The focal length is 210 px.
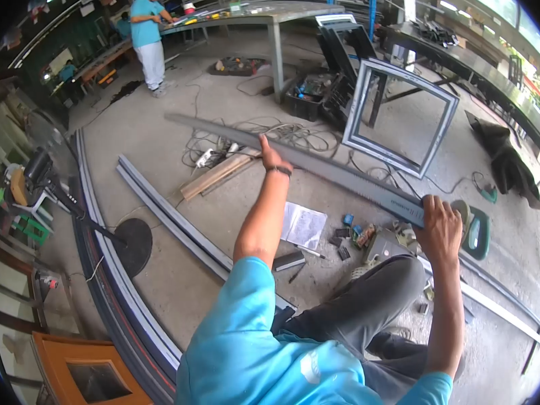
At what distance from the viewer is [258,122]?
1.404 metres

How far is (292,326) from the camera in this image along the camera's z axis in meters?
0.481

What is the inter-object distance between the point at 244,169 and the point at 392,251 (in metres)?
0.912

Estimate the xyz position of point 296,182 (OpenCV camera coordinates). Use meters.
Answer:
(0.145, -0.113, 1.141)

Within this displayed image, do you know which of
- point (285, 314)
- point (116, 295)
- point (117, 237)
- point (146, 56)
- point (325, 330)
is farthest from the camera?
point (146, 56)

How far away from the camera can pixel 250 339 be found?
0.630 feet

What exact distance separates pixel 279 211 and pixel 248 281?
0.706 ft

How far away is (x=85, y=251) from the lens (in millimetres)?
923

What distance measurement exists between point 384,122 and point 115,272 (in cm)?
204.8

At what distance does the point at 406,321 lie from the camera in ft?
2.333

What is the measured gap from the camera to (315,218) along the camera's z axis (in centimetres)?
100.9

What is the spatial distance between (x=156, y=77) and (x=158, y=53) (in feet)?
1.009

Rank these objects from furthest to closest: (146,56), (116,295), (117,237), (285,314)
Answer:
(146,56) > (117,237) > (116,295) > (285,314)

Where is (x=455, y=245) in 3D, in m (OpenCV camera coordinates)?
(0.340, 0.076, 0.260)

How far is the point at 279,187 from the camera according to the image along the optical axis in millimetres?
504

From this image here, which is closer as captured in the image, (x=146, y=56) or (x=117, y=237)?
(x=117, y=237)

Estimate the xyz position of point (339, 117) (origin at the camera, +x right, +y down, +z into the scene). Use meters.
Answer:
(0.454, -0.562, 1.232)

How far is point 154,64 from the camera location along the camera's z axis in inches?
60.30

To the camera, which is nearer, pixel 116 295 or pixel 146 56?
pixel 116 295

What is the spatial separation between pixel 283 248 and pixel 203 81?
6.512ft

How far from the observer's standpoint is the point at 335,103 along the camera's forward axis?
129.2 centimetres

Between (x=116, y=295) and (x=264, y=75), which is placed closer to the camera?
(x=116, y=295)

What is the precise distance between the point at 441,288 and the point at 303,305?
2.095 ft
